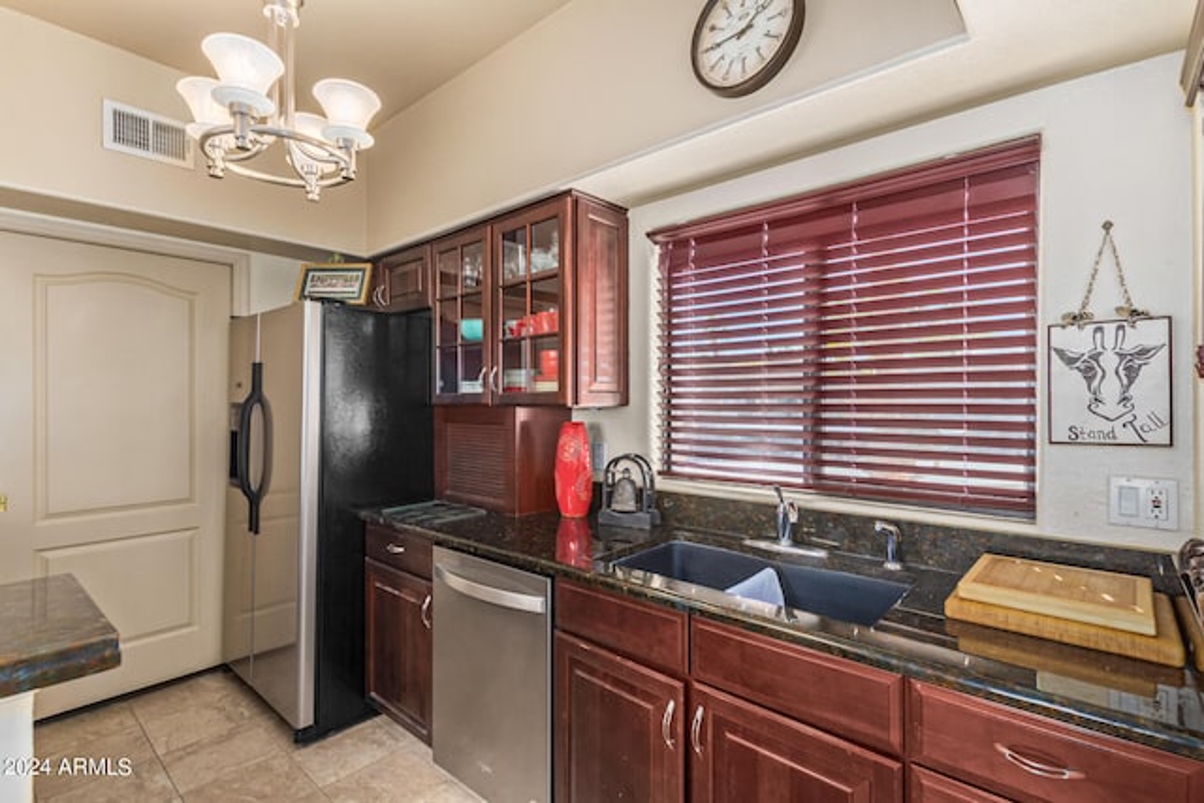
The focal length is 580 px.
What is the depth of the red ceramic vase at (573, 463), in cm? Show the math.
Opposite edges: (574, 421), (573, 518)
Physical size ≈ 39.3 cm
Size in the image = sqrt((574 - 573)^2 + (518 - 421)^2) = 97 px
Depth = focal length * physical size / size in the image = 580 * 39.3 / 97 = 235.0 cm
